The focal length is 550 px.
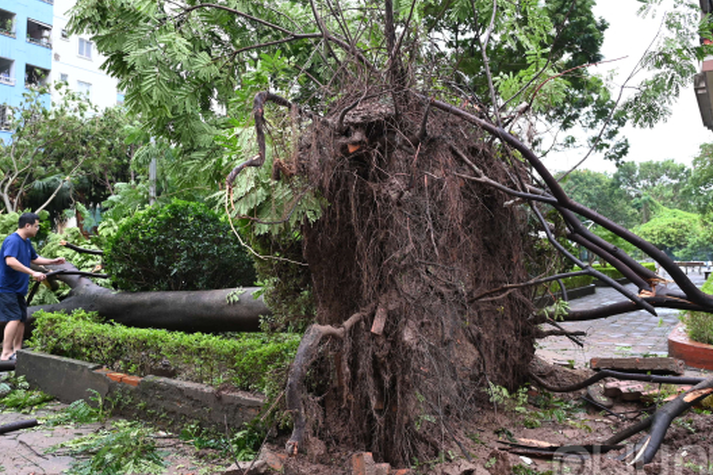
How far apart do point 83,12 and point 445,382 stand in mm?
4909

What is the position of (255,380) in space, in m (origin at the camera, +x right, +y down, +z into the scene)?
(-0.84, 1.18, 4.51)

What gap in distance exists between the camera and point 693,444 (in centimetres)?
399

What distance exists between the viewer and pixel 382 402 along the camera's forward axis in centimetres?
334

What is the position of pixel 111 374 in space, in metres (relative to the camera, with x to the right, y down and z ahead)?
(-2.46, 1.37, 5.40)

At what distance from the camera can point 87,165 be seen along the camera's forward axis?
71.5 feet

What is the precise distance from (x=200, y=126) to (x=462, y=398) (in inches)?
159

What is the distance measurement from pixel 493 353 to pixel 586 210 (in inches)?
80.8

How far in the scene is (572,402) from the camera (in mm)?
5259

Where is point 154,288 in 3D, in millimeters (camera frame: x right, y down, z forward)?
(-2673, 681, 7150)

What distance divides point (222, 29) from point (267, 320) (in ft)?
12.4

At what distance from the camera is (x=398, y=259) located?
3158 millimetres

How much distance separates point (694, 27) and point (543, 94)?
1.35 m

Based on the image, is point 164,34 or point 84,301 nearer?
point 164,34

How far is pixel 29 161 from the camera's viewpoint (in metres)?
19.2

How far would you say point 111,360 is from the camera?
5.63 meters

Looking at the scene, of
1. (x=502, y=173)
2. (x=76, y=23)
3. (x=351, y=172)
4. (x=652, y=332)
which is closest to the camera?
(x=351, y=172)

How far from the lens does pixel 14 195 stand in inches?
796

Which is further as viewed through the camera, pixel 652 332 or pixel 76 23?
pixel 652 332

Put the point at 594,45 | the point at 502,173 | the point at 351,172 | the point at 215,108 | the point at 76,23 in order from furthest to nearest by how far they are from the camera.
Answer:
the point at 594,45 → the point at 215,108 → the point at 76,23 → the point at 502,173 → the point at 351,172

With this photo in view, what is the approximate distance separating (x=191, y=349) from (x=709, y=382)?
3.91 metres

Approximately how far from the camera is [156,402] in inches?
196

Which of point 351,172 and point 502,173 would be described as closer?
point 351,172
